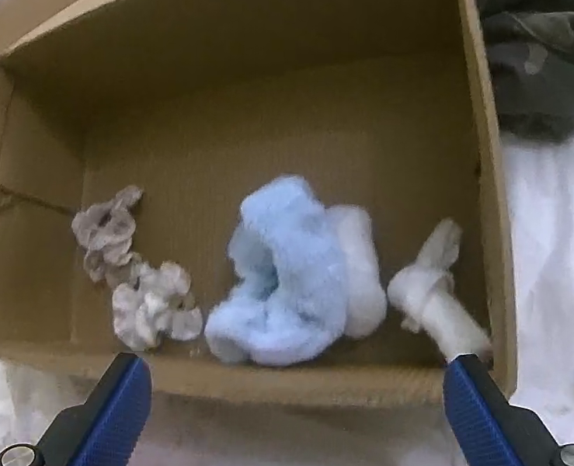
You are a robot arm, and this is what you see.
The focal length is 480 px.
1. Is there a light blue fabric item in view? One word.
Yes
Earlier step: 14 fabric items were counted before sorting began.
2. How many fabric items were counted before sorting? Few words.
14 fabric items
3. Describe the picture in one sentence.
An open cardboard box holds a light blue fuzzy fabric item, a white bundle and a few small crumpled cloth items, with two dark blue gripper fingertips at the bottom edge.
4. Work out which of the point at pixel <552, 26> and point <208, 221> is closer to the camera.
point at pixel <552, 26>
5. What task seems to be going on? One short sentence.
The gripper seems to be moving soft fabric items into or out of a cardboard box.
